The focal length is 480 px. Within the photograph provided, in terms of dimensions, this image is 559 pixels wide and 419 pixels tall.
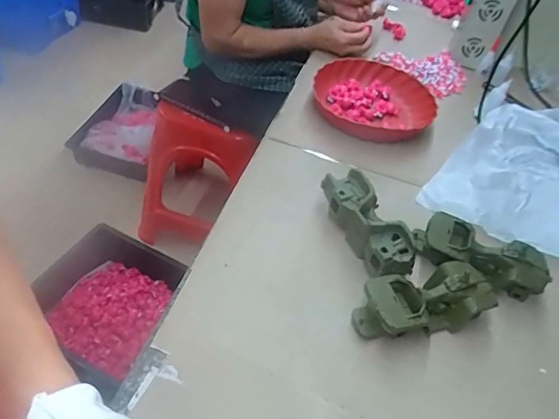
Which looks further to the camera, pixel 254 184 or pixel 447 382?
pixel 254 184

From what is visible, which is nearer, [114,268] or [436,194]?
[436,194]

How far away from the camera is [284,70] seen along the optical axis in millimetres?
1111

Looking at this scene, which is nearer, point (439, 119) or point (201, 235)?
point (439, 119)

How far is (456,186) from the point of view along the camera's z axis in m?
0.803

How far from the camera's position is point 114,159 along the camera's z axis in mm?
1732

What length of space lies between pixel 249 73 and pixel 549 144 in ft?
2.097

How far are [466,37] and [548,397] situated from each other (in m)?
0.843

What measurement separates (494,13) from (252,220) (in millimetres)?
713

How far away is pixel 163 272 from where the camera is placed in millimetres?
1336

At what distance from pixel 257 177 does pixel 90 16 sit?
2.021 meters

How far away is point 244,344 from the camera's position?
1.938 feet

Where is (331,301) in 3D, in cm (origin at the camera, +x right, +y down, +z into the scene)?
(7.0, 12.2, 63.4)

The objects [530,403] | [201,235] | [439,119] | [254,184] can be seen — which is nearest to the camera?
[530,403]

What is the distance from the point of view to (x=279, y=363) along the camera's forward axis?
0.576 meters

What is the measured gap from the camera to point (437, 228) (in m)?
0.684

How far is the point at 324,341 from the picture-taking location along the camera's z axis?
23.66 inches

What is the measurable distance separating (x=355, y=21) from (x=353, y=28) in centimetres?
4.5

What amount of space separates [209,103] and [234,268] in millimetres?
641

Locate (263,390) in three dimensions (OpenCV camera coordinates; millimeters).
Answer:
(-19, 210, 554)

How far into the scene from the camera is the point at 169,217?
143.7 cm

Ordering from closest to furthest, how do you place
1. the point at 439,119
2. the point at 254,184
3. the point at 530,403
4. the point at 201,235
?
the point at 530,403
the point at 254,184
the point at 439,119
the point at 201,235

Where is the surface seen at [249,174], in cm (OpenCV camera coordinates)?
(-4.9, -5.6, 77.1)
